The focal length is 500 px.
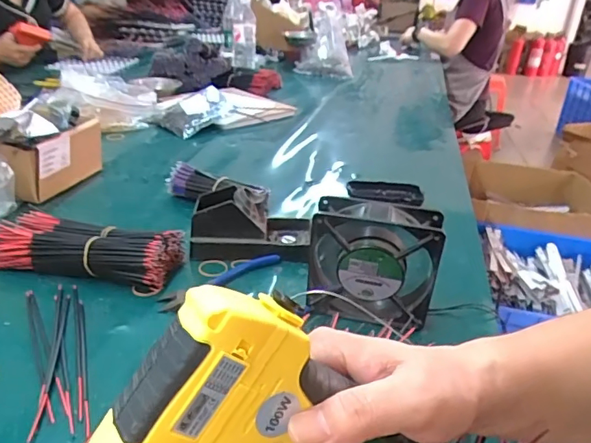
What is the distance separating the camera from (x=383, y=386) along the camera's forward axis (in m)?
0.203

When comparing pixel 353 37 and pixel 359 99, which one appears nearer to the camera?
pixel 359 99

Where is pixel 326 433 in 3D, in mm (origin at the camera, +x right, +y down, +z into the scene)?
(12, 81, 191)

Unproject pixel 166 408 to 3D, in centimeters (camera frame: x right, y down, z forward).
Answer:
(-4.4, 6.4, 16.9)

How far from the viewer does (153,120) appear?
109.0 cm

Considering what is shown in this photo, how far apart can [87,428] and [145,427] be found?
0.248 metres

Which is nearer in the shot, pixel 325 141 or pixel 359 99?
pixel 325 141

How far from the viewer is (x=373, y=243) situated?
0.470 metres

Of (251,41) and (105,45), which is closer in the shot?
(251,41)

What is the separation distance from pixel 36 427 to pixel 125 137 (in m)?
0.731

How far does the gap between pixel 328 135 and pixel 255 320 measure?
987 millimetres

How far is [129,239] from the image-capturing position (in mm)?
546

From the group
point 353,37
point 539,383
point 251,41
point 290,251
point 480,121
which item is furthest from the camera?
point 480,121

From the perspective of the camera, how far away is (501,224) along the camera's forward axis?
176.7cm

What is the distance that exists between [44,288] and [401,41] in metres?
2.051

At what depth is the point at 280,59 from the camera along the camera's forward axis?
1.815 meters

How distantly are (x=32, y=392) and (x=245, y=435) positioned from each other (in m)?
0.297

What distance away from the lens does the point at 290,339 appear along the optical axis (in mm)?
188

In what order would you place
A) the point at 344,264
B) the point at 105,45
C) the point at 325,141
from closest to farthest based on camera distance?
1. the point at 344,264
2. the point at 325,141
3. the point at 105,45

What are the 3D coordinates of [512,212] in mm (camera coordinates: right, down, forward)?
(775, -34, 1812)

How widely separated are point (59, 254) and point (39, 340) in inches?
4.51

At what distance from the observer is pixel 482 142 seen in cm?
257.4

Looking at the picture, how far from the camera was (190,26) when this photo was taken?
87.38 inches
